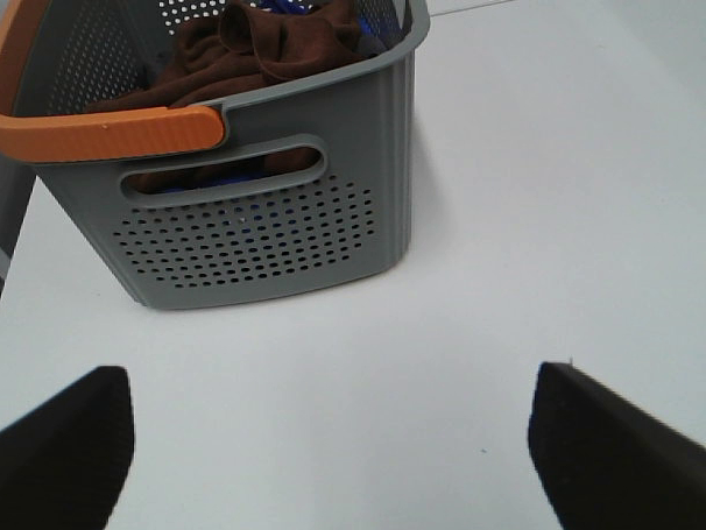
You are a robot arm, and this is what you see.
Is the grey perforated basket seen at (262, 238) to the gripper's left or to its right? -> Left
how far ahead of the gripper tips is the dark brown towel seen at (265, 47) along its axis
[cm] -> 36.3 cm
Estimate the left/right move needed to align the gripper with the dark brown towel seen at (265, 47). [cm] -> Left: 4.5 cm
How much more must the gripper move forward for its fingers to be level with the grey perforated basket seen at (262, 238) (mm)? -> 264 mm
